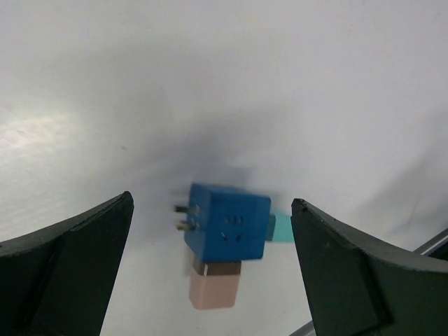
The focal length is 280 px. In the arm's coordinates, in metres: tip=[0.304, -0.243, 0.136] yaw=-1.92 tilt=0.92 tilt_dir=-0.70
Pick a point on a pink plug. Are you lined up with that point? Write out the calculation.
Pink plug: pixel (214, 287)
Spot straight below the gripper: (164, 182)
Error right in the picture ≈ 0.034 m
Error up in the picture ≈ -0.089 m
Picture right, in the arm's axes = (cos(yaw), sin(yaw)) = (cos(-1.92), sin(-1.92)) = (-0.342, -0.940)
Picture up, in the arm's axes = (-sin(yaw), cos(yaw)) = (0.940, -0.342)
Move = error right * picture right + error up * picture up = 0.034 * (-0.342, -0.940) + (-0.089) * (0.940, -0.342) = (-0.095, -0.002) m
Target = tip + move = (0.304, -0.243) + (-0.095, -0.002) = (0.209, -0.245) m
Length of the move = sqrt((-0.095)^2 + (-0.002)^2) = 0.095 m
Lined up (within 0.02 m)? 0.095 >= 0.02, so no
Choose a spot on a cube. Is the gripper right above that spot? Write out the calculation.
Cube: pixel (229, 222)
Spot straight below the gripper: (164, 182)
Error right in the picture ≈ 0.043 m
Error up in the picture ≈ -0.029 m
Picture right, in the arm's axes = (cos(yaw), sin(yaw)) = (cos(-1.92), sin(-1.92)) = (-0.342, -0.940)
Picture up, in the arm's axes = (-sin(yaw), cos(yaw)) = (0.940, -0.342)
Move = error right * picture right + error up * picture up = 0.043 * (-0.342, -0.940) + (-0.029) * (0.940, -0.342) = (-0.042, -0.031) m
Target = tip + move = (0.304, -0.243) + (-0.042, -0.031) = (0.262, -0.274) m
Length of the move = sqrt((-0.042)^2 + (-0.031)^2) = 0.052 m
Lined up (within 0.02 m)? 0.052 >= 0.02, so no
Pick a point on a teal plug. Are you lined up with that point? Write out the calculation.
Teal plug: pixel (281, 227)
Spot straight below the gripper: (164, 182)
Error right in the picture ≈ 0.101 m
Error up in the picture ≈ -0.042 m
Picture right, in the arm's axes = (cos(yaw), sin(yaw)) = (cos(-1.92), sin(-1.92)) = (-0.342, -0.940)
Picture up, in the arm's axes = (-sin(yaw), cos(yaw)) = (0.940, -0.342)
Move = error right * picture right + error up * picture up = 0.101 * (-0.342, -0.940) + (-0.042) * (0.940, -0.342) = (-0.074, -0.081) m
Target = tip + move = (0.304, -0.243) + (-0.074, -0.081) = (0.230, -0.324) m
Length of the move = sqrt((-0.074)^2 + (-0.081)^2) = 0.110 m
Lined up (within 0.02 m)? 0.110 >= 0.02, so no
